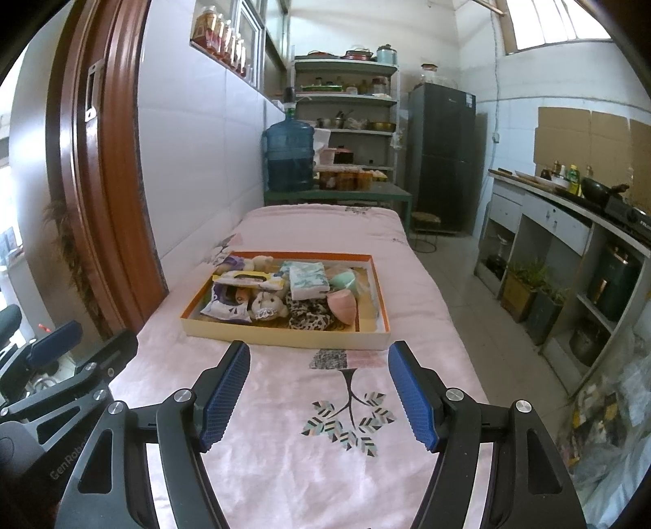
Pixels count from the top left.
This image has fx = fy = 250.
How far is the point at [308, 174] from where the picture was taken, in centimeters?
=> approximately 131.7 cm
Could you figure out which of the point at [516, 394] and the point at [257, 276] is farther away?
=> the point at [516, 394]
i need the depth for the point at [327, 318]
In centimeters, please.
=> approximately 35.7 cm
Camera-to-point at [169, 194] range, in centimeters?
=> approximately 43.4 cm
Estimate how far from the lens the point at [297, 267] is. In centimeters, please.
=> approximately 41.0 cm
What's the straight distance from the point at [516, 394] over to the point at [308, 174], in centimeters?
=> approximately 150.3 cm
